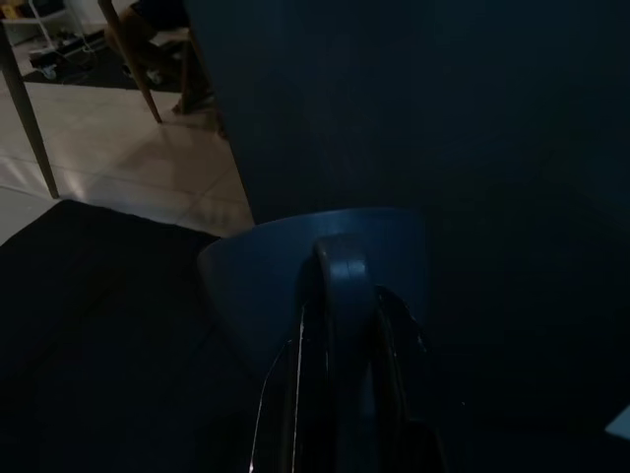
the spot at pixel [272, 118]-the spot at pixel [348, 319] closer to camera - the spot at pixel [348, 319]
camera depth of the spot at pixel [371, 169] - 346 mm
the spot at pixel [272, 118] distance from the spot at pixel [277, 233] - 245 mm
